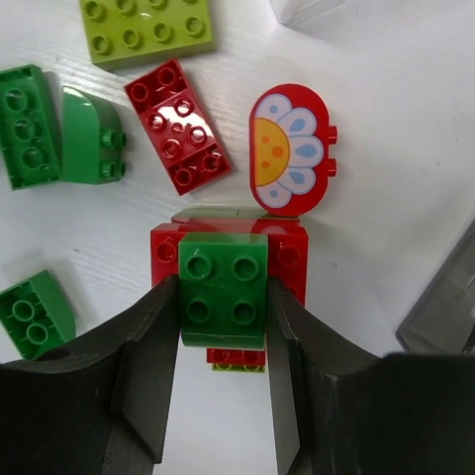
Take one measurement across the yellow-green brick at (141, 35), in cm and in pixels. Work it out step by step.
Real size: about 6.5 cm
Edge pixels: (86, 35), (213, 35)
Apparent size = 213 - 86 = 127 px
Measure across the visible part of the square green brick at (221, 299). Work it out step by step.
Real size: about 4.1 cm
Edge pixels: (220, 348), (224, 234)
Apparent size = sqrt((224 - 220)^2 + (348 - 234)^2) = 114 px
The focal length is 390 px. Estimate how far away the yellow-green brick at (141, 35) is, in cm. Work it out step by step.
Distance = focal length * real size / apparent size = 390 * 6.5 / 127 = 20.0 cm
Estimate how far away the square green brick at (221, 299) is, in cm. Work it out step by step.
Distance = focal length * real size / apparent size = 390 * 4.1 / 114 = 14.0 cm
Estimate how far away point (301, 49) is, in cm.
20.7
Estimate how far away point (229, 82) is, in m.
0.213
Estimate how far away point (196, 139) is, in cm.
20.2
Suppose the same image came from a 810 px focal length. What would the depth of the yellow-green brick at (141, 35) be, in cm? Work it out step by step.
Distance = focal length * real size / apparent size = 810 * 6.5 / 127 = 41.5 cm
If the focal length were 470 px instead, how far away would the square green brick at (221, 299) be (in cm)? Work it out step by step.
Distance = focal length * real size / apparent size = 470 * 4.1 / 114 = 16.9 cm
